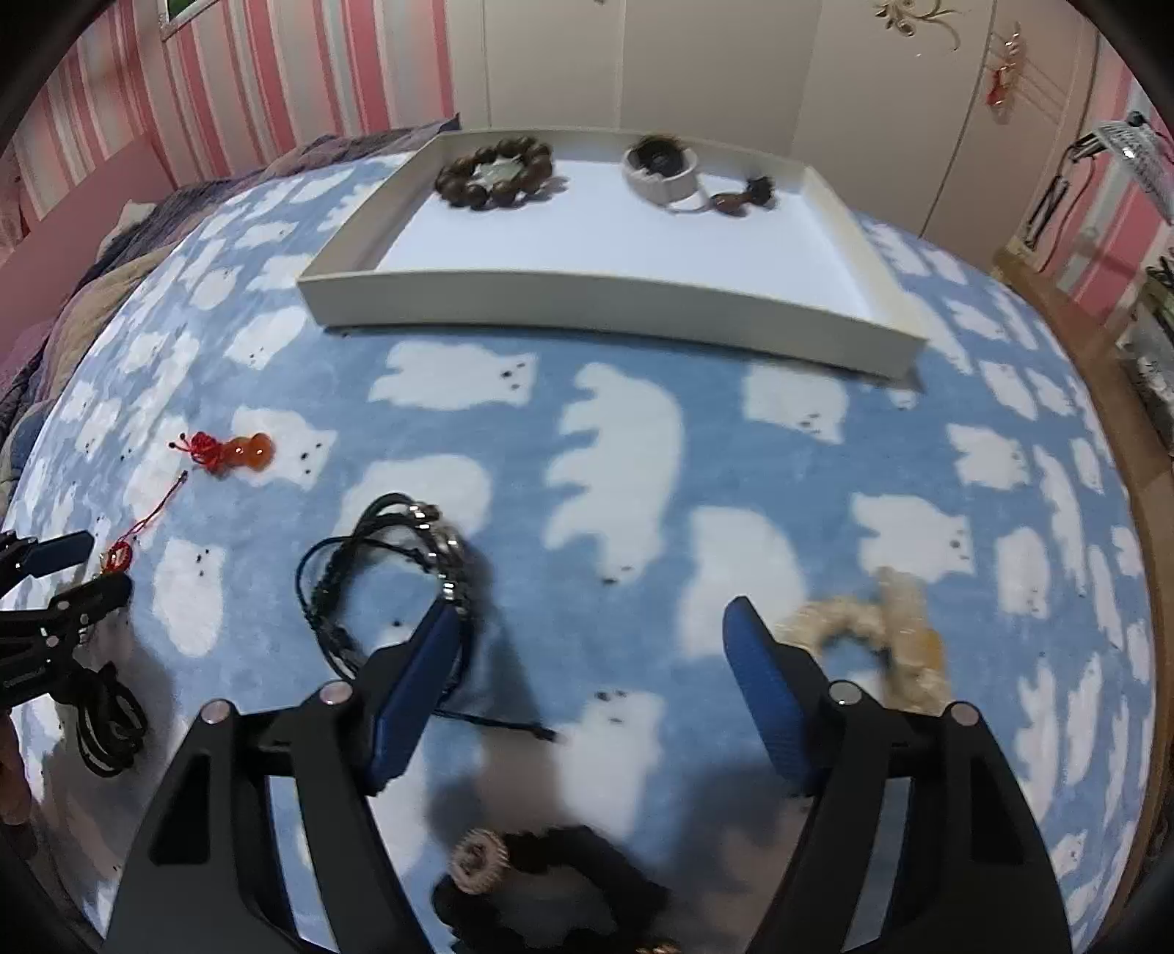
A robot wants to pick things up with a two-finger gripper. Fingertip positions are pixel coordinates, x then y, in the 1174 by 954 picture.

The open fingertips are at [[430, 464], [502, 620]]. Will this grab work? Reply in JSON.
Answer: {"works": false, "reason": "slips"}

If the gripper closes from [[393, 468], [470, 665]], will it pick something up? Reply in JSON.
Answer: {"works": true}

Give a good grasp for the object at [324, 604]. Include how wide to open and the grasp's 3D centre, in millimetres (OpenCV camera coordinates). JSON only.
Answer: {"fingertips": [[288, 622], [469, 512]], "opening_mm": 81, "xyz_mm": [-75, 30, 143]}

